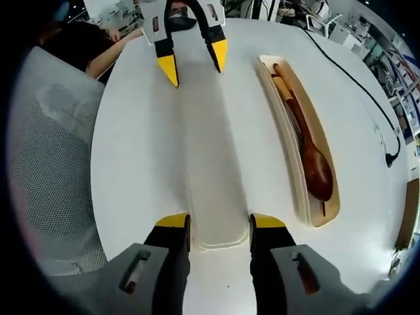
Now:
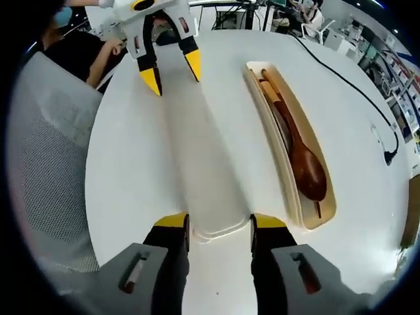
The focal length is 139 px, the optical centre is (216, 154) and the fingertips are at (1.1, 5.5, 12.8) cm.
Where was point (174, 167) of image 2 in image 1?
[183, 164]
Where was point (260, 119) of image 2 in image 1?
[273, 116]
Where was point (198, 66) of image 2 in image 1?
[223, 57]
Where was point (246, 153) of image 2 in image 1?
[258, 150]
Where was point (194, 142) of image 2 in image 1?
[207, 137]
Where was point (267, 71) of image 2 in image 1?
[279, 66]
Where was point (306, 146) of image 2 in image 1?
[316, 146]
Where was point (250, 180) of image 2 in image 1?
[260, 180]
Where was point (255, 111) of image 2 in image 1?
[268, 108]
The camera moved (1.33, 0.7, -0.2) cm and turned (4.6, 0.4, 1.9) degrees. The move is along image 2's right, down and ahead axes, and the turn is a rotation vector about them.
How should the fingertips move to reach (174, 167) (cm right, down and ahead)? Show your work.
In image 1: (183, 164)
Lens distortion: too large to triangulate
Depth ≈ 14.7 cm
Right of the camera ≈ -4.6 cm
Down from the camera ≈ 1.4 cm
From the fingertips = (right, down, depth) − fingertips = (-4.6, 1.4, 14.7) − (1.1, 5.5, 12.8) = (-5.7, -4.1, 1.9) cm
Between the fingers? no
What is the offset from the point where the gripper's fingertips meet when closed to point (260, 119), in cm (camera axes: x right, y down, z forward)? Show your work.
In image 1: (273, 116)
Lens distortion: too large to triangulate
Depth ≈ 17.0 cm
Right of the camera ≈ 5.7 cm
Down from the camera ≈ -4.6 cm
From the fingertips = (right, down, depth) − fingertips = (5.7, -4.6, 17.0) − (1.1, 5.5, 12.8) = (4.6, -10.1, 4.2) cm
Between the fingers? no
